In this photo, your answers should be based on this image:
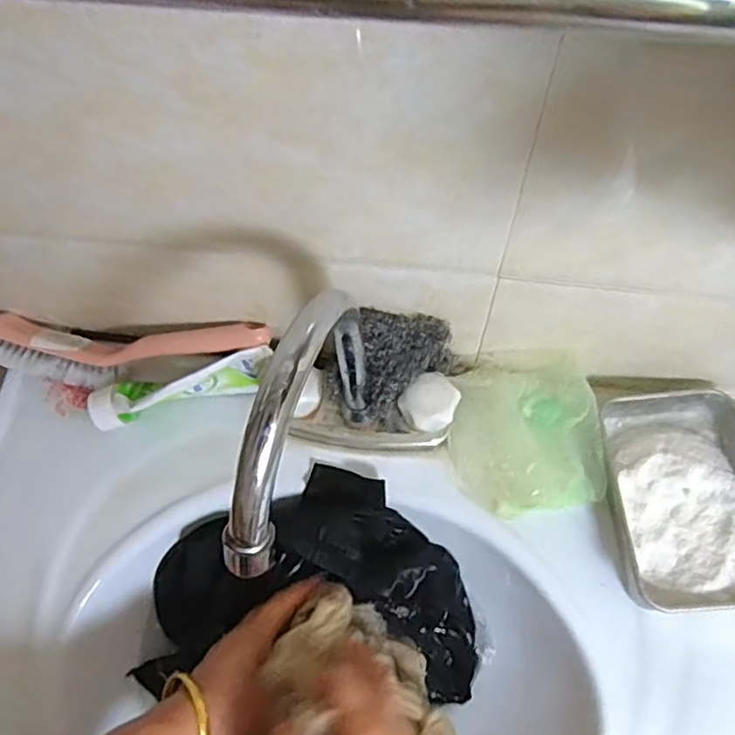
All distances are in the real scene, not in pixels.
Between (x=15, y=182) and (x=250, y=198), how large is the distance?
5.32 inches

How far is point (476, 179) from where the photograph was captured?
316 mm

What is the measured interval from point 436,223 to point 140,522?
318mm

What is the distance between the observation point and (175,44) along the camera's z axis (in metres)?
0.260

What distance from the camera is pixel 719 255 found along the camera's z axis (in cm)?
33.9

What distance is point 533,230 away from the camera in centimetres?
34.6

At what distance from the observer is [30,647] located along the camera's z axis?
455 mm

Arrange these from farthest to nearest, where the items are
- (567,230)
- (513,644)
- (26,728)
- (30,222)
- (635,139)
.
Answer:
(513,644)
(26,728)
(30,222)
(567,230)
(635,139)

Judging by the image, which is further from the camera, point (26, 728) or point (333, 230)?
point (26, 728)

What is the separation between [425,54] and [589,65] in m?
0.062

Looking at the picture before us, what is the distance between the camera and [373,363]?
0.449 meters

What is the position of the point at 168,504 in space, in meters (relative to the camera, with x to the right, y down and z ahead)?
(-0.152, 0.105, 0.499)

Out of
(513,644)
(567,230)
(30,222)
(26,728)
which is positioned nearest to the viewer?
(567,230)

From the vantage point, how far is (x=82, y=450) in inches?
20.63

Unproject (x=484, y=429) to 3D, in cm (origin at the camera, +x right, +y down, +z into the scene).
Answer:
(8.9, 4.7, 49.6)

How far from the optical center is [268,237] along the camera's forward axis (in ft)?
1.283

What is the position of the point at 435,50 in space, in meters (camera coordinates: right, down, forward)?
(0.025, -0.120, 0.245)

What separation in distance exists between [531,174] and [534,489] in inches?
9.68

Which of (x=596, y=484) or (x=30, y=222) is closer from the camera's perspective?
(x=30, y=222)

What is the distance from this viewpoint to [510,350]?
1.589 ft

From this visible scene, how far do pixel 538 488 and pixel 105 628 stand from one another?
1.106 feet

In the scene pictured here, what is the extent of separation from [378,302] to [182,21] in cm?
22.8

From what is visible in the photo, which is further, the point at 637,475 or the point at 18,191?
the point at 637,475
